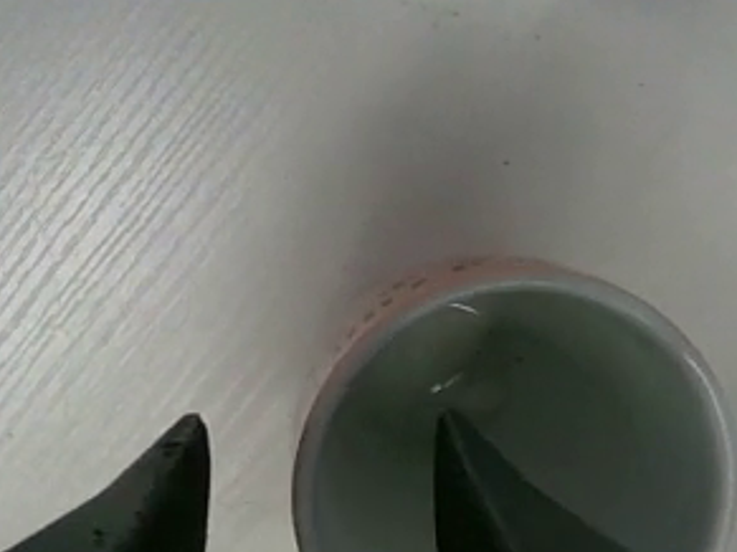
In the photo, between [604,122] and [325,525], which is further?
[604,122]

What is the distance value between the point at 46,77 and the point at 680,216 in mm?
150

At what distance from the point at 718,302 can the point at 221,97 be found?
0.417 ft

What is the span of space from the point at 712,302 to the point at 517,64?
7.4 cm

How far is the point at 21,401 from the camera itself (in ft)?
0.746

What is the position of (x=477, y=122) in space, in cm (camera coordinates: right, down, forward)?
(2.5, -3.5, 23.1)

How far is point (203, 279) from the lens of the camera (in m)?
0.229

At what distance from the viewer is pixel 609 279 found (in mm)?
239

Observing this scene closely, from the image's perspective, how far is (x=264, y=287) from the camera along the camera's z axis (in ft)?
0.755

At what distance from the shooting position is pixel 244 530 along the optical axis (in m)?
0.236

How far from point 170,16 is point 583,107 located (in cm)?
9.6

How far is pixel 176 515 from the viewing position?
0.366 feet

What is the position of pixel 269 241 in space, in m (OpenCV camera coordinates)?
(-0.023, -0.008, 0.229)

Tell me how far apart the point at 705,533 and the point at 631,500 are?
19mm

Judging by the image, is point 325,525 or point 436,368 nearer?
point 325,525

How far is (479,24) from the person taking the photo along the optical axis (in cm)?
22.9

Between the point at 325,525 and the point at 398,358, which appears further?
the point at 398,358

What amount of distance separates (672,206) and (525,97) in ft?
0.143

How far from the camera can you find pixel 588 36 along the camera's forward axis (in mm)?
232

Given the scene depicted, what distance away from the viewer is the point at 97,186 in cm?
22.4

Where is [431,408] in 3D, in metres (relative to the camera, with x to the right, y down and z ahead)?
(0.015, 0.031, 0.234)
